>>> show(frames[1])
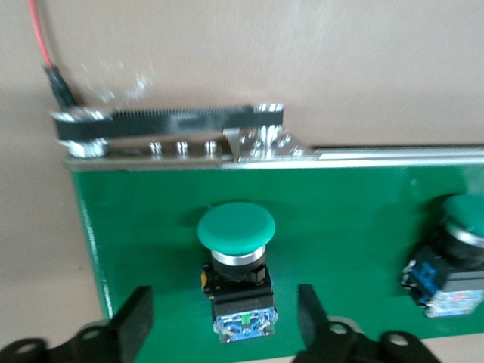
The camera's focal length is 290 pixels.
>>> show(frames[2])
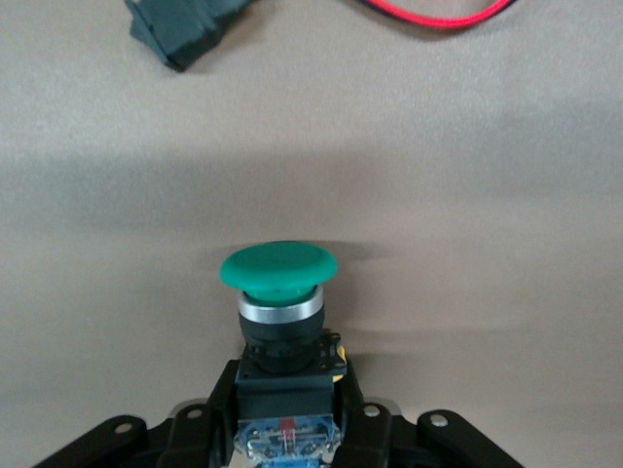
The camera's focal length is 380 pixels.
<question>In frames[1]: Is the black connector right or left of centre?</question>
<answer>left</answer>
